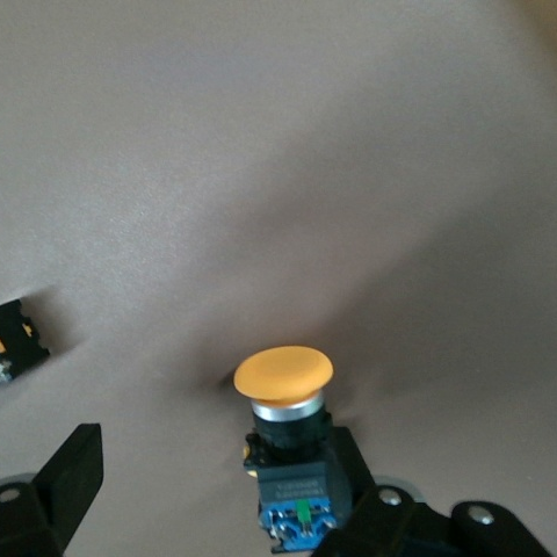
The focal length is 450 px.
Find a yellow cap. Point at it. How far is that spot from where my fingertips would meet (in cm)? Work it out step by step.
Where the fingertips would meet: at (218, 443), depth: about 16.4 cm
Yellow cap: at (282, 376), depth: about 16.7 cm
Ahead = object depth - fingertip depth = 16.7 - 16.4 = 0.3 cm
Right of the fingertips: about 2.4 cm
Down from the fingertips: about -2.4 cm
Distance = sqrt(ahead^2 + right^2 + down^2) = sqrt(0.3^2 + 2.4^2 + (-2.4)^2) = 3.4 cm
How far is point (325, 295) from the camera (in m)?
0.192
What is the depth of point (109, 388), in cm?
20.4
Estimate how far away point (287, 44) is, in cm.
18.0
